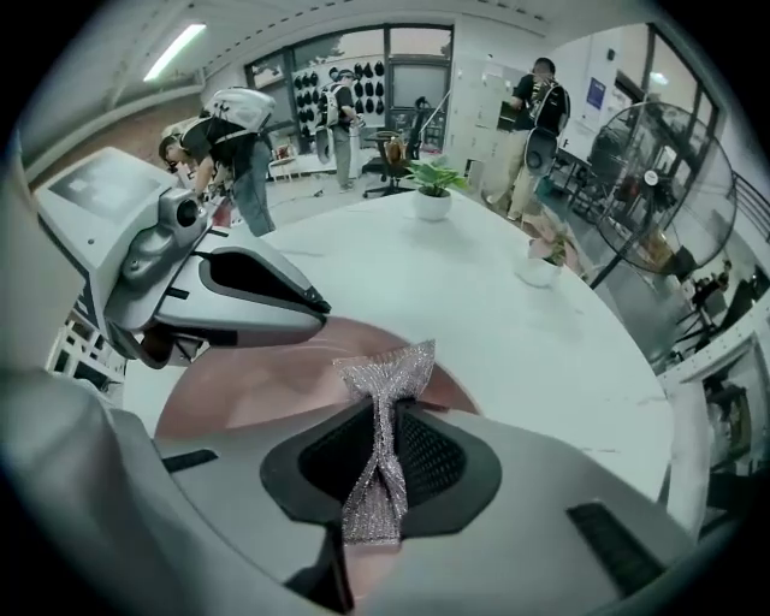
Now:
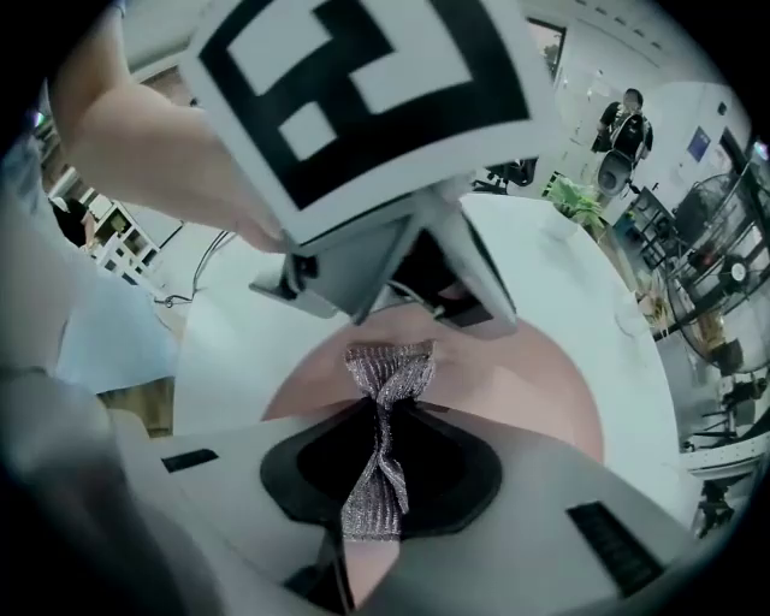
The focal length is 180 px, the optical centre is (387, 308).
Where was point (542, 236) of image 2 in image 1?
[413, 223]
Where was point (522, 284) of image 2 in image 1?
[381, 279]
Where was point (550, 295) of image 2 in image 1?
[417, 279]
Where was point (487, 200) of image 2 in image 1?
[359, 208]
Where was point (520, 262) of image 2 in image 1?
[381, 258]
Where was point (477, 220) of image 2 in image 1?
[341, 232]
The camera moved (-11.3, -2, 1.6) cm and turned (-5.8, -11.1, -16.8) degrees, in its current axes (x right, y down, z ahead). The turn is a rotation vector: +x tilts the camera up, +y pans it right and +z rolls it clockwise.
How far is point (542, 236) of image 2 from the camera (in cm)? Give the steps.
Match in image 1: (413, 223)
Lens distortion: too large to triangulate
Estimated depth: about 22.6 cm
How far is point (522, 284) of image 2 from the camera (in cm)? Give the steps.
Match in image 1: (381, 279)
Lens distortion: too large to triangulate
Estimated depth: about 18.0 cm
